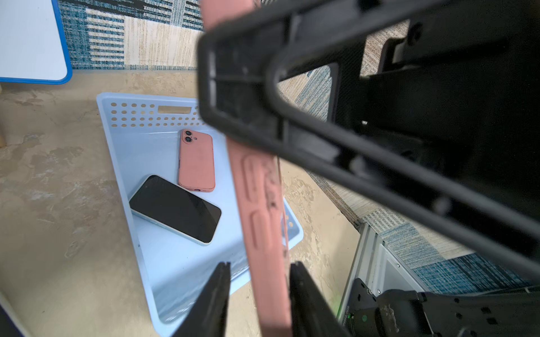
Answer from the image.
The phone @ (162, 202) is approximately 7 cm in width.
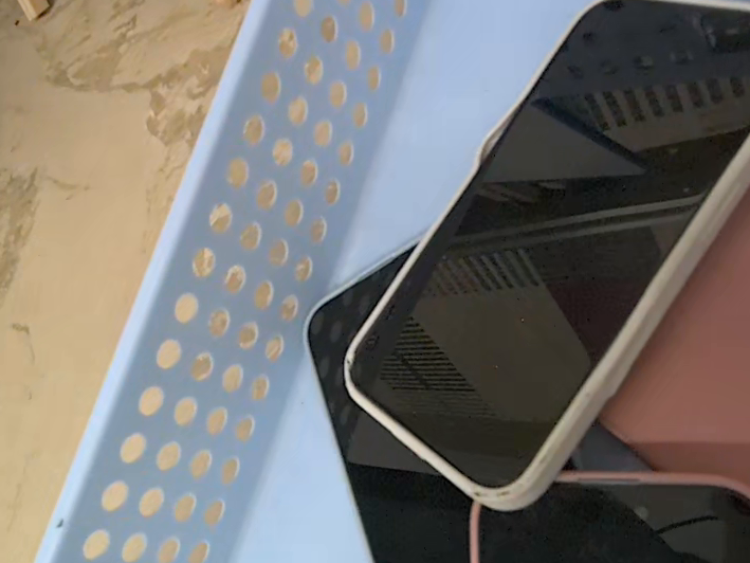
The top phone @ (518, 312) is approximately 8 cm in width.
